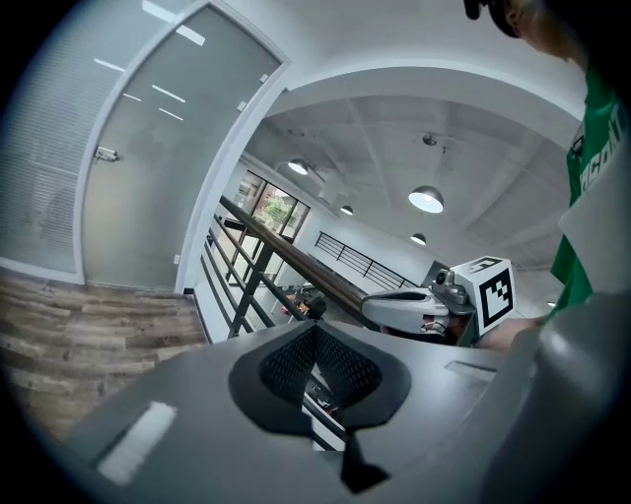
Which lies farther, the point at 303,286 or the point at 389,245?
the point at 303,286

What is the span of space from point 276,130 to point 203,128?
3734mm

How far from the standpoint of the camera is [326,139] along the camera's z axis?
3338mm

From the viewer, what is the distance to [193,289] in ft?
3.870

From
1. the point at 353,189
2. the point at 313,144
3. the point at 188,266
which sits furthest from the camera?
the point at 353,189

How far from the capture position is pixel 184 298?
109.2 cm

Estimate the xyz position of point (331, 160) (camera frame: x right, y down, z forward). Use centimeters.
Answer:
(47.6, -270.6, 421.3)

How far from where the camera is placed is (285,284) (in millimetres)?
7179

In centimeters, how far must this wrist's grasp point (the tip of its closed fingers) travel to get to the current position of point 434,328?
14.5

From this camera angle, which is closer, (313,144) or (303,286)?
(313,144)

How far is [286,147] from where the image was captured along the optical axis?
13.444 ft

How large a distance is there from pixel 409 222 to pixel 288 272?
565.3cm

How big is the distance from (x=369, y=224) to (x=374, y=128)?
13.312 ft

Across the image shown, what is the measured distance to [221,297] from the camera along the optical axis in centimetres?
110.6

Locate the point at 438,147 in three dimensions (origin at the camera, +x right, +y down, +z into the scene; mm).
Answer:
(2279, -1896, 1995)

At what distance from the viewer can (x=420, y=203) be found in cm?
188.3

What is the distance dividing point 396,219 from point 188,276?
6.200m

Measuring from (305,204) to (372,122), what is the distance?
4255 mm

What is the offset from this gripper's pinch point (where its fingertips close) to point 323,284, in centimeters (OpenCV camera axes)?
(2.0, 8.6, 44.1)

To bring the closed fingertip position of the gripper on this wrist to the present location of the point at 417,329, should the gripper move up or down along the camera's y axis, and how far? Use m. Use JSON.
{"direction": "down", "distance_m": 0.043}

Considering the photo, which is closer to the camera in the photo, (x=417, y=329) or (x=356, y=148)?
(x=417, y=329)

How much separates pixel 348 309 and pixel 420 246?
5927 mm

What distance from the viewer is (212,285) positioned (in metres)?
1.184

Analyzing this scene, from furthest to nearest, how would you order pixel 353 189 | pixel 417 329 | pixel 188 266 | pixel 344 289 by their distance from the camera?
pixel 353 189, pixel 188 266, pixel 344 289, pixel 417 329

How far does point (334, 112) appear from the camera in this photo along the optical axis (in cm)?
234.8

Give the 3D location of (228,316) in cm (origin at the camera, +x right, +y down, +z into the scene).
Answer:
(-66.3, 51.7, 96.9)

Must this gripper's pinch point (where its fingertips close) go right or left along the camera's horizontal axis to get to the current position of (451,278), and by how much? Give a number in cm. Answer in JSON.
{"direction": "right", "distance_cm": 18.0}
